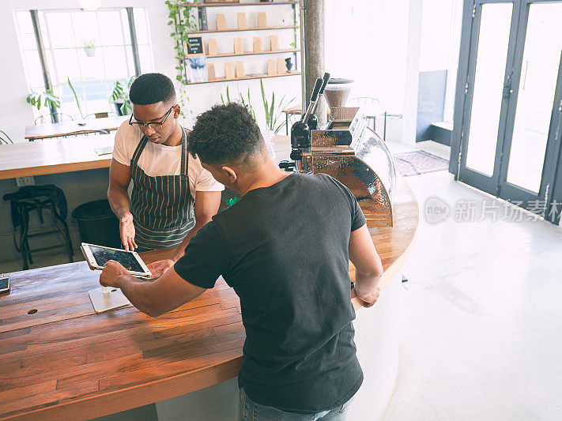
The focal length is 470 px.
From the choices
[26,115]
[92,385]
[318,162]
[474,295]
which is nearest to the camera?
[92,385]

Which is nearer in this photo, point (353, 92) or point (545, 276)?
point (545, 276)

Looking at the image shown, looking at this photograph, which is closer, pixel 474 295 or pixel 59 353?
pixel 59 353

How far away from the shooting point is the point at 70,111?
7.44 meters

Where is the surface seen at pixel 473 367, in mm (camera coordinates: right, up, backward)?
(1183, -965, -2903)

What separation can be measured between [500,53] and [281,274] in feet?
16.8

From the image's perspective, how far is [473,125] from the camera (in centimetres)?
581

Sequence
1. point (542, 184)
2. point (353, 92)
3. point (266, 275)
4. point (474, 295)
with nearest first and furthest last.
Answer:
point (266, 275), point (474, 295), point (542, 184), point (353, 92)

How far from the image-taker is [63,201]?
381cm

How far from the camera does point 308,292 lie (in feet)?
4.12

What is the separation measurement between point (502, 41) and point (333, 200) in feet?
16.1

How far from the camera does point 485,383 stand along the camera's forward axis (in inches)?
109

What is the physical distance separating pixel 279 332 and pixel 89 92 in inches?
284

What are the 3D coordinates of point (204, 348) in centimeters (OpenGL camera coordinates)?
(-26, -46, -158)

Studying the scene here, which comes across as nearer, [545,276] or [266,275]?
[266,275]

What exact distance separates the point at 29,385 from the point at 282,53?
7185 mm

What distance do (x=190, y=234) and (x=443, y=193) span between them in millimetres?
4229

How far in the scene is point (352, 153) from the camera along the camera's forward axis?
2.19 m

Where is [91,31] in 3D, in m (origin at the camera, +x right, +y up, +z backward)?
(-2.87, 2.70, -7.20)

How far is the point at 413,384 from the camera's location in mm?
2807

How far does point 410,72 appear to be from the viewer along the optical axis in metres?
7.42

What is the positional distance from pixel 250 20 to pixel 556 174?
4.98 meters

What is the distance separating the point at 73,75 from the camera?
7.30m
